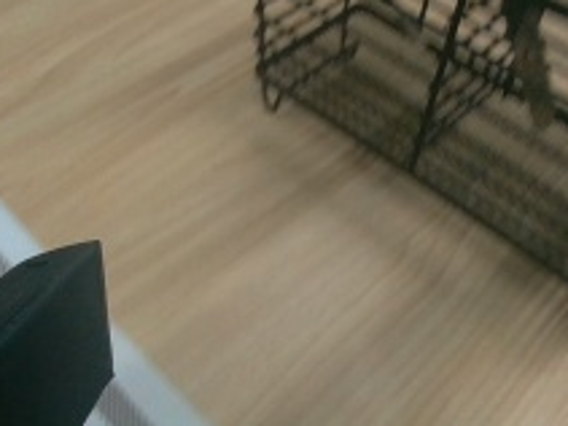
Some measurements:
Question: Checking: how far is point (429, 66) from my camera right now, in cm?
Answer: Approximately 33.4 centimeters.

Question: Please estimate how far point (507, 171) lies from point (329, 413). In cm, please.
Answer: Approximately 15.4 centimeters.

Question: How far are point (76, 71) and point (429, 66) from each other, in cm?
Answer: Approximately 19.8 centimeters.

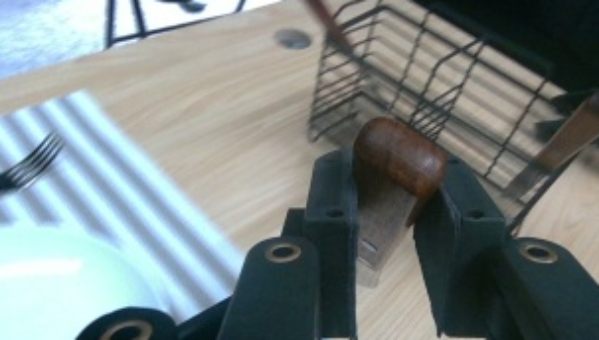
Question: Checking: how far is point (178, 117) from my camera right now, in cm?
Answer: Approximately 42.8 centimeters.

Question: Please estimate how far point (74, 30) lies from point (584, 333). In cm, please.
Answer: Approximately 176.1 centimeters.

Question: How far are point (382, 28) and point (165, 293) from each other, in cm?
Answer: Approximately 46.9 centimeters.

